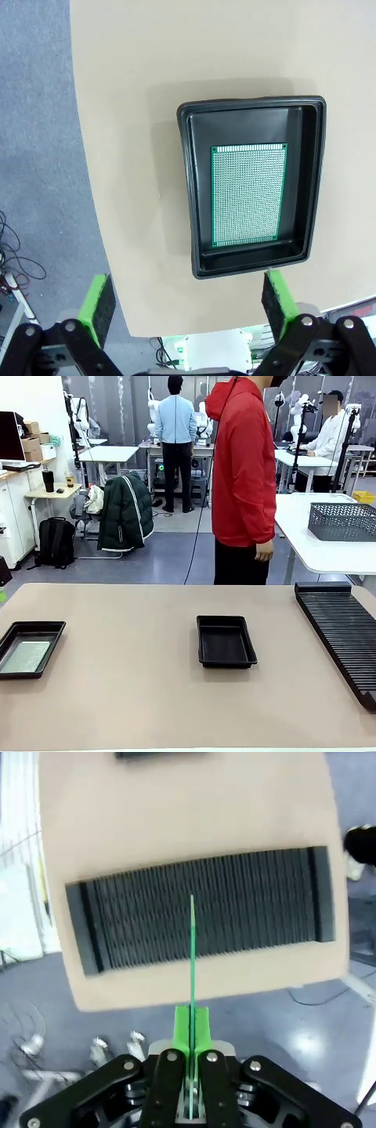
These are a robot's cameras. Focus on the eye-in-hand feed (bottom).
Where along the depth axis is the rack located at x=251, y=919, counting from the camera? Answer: 50 cm
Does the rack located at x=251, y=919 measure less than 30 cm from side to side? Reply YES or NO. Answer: YES
